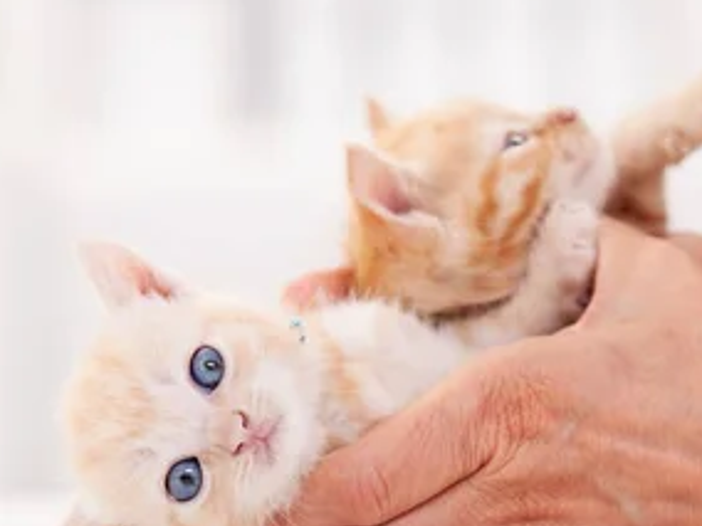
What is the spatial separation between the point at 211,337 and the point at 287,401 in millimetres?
52

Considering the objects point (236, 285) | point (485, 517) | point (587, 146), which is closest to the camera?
point (485, 517)

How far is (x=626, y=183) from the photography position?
0.99 meters

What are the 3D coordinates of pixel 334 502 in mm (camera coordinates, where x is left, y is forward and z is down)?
(7, 800, 106)

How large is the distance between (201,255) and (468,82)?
0.42 meters

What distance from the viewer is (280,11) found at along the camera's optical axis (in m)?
2.23

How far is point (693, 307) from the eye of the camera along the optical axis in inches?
33.2

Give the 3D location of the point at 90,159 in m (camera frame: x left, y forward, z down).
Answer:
(0.30, 2.07, -0.12)

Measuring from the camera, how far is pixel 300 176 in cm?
202

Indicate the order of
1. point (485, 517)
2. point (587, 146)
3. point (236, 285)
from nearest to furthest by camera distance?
point (485, 517), point (587, 146), point (236, 285)

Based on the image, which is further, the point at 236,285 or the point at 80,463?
the point at 236,285

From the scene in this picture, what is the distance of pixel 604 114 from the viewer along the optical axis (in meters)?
2.14

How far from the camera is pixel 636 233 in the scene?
0.90 m

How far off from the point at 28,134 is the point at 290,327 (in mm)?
1235

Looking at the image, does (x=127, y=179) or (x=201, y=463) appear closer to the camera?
(x=201, y=463)

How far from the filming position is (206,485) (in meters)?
0.83

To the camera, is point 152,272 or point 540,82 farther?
point 540,82

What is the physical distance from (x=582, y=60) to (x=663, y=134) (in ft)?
4.03

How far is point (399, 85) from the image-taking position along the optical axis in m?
2.20

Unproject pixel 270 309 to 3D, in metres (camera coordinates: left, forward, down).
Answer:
(0.04, 0.91, 0.02)

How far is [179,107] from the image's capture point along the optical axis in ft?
8.29

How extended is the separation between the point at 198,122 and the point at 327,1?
40 cm

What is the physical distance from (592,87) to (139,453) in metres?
1.44
